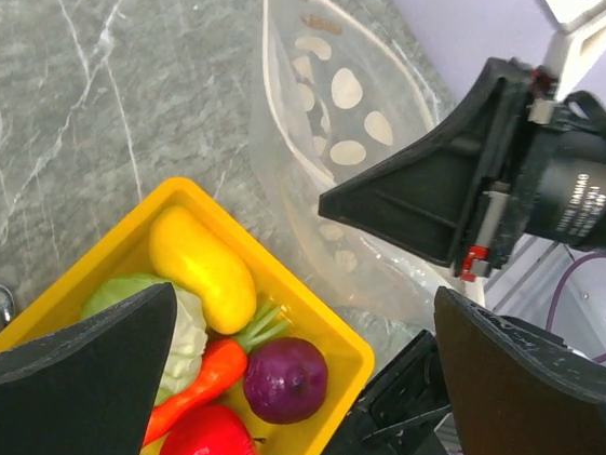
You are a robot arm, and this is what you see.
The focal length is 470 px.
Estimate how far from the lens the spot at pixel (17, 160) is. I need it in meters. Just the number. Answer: 0.40
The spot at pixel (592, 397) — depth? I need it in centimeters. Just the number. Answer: 6
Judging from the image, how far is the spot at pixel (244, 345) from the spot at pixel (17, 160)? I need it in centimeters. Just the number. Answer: 25
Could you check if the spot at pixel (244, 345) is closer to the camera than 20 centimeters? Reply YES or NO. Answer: NO.
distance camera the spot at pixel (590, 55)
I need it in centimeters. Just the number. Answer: 19
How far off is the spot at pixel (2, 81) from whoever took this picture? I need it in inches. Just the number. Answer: 16
